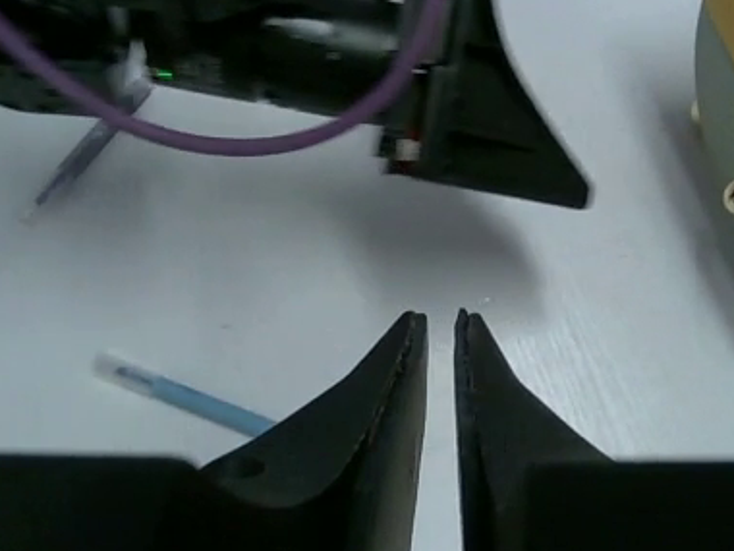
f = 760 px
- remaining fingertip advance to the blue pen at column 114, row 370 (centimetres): 13.2
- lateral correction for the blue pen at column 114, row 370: left
